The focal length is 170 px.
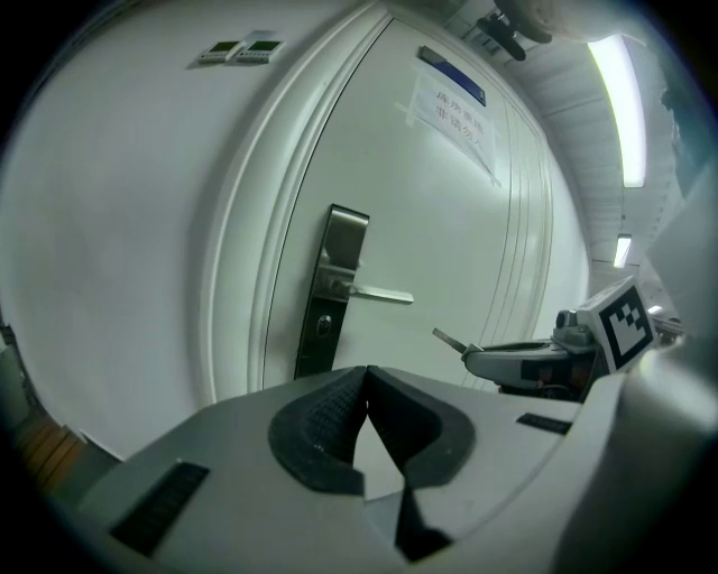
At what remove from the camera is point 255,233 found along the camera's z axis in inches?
8.92

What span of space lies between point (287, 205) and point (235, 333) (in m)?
0.225

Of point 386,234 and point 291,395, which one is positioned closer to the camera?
point 291,395

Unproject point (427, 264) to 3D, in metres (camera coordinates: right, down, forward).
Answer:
(0.140, -0.045, 0.342)

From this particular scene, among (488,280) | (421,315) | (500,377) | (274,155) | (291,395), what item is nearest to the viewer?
(291,395)

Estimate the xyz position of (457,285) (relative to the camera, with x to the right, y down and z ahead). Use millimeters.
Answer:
(231, 0, 378)

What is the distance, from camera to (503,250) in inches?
16.68

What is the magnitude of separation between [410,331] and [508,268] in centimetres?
41.1

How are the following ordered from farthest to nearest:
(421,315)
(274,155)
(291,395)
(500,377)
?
1. (421,315)
2. (274,155)
3. (500,377)
4. (291,395)

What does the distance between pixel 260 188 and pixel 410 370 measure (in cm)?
47.0

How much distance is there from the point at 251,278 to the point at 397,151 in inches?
14.11

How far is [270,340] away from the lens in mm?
267

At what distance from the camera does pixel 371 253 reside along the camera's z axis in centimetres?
30.2

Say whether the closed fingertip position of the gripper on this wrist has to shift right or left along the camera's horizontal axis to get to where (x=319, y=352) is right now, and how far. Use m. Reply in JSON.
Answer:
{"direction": "left", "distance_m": 0.084}

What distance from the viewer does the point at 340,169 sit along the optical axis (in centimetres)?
26.2

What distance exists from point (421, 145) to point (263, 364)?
54.9 cm

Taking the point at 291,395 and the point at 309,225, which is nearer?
the point at 291,395

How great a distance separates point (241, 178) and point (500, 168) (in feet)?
2.242

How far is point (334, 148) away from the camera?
25.2cm

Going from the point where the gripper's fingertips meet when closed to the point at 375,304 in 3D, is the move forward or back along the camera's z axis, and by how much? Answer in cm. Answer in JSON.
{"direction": "forward", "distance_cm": 20.9}

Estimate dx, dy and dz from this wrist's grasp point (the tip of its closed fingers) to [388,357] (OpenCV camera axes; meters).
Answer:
(0.051, 0.102, 0.237)

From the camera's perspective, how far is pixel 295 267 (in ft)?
0.869

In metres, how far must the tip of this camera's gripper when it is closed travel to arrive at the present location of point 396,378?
0.026

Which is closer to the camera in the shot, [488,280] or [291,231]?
[291,231]

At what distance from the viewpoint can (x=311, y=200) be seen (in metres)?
0.256

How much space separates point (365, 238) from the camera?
0.962ft

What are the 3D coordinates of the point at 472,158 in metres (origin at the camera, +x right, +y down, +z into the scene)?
(0.299, -0.342, 0.343)
